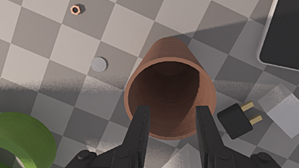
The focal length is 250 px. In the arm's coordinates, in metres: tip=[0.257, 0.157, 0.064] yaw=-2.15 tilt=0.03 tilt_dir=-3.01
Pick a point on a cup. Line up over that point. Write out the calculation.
Cup: pixel (170, 89)
Where the gripper would land: (170, 46)
Error right in the picture ≈ 0.000 m
Error up in the picture ≈ -0.039 m
Picture right, in the arm's axes = (cos(yaw), sin(yaw)) = (cos(-2.15), sin(-2.15)) = (-0.547, -0.837)
Picture up, in the arm's axes = (-sin(yaw), cos(yaw)) = (0.837, -0.547)
Move = error right * picture right + error up * picture up = 0.000 * (-0.547, -0.837) + (-0.039) * (0.837, -0.547) = (-0.033, 0.021) m
New position = tip + move = (0.257, 0.157) + (-0.033, 0.021) = (0.224, 0.178) m
Length of the move = sqrt((-0.033)^2 + 0.021^2) = 0.039 m
Lined up before the move (within 0.02 m)? 0.039 >= 0.02, so no
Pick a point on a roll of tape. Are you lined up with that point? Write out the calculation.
Roll of tape: pixel (8, 136)
Where the gripper would land: (170, 46)
Error right in the picture ≈ -0.179 m
Error up in the picture ≈ -0.091 m
Picture right, in the arm's axes = (cos(yaw), sin(yaw)) = (cos(-2.15), sin(-2.15)) = (-0.547, -0.837)
Picture up, in the arm's axes = (-sin(yaw), cos(yaw)) = (0.837, -0.547)
Move = error right * picture right + error up * picture up = -0.179 * (-0.547, -0.837) + (-0.091) * (0.837, -0.547) = (0.022, 0.200) m
New position = tip + move = (0.257, 0.157) + (0.022, 0.200) = (0.279, 0.357) m
Length of the move = sqrt(0.022^2 + 0.200^2) = 0.201 m
Lined up (within 0.02 m)? 0.201 >= 0.02, so no
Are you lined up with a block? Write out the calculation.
Block: pixel (286, 110)
Where the gripper would land: (170, 46)
Error right in the picture ≈ 0.130 m
Error up in the picture ≈ -0.069 m
Picture right, in the arm's axes = (cos(yaw), sin(yaw)) = (cos(-2.15), sin(-2.15)) = (-0.547, -0.837)
Picture up, in the arm's axes = (-sin(yaw), cos(yaw)) = (0.837, -0.547)
Move = error right * picture right + error up * picture up = 0.130 * (-0.547, -0.837) + (-0.069) * (0.837, -0.547) = (-0.129, -0.071) m
New position = tip + move = (0.257, 0.157) + (-0.129, -0.071) = (0.128, 0.086) m
Length of the move = sqrt((-0.129)^2 + (-0.071)^2) = 0.147 m
Lined up (within 0.02 m)? 0.147 >= 0.02, so no
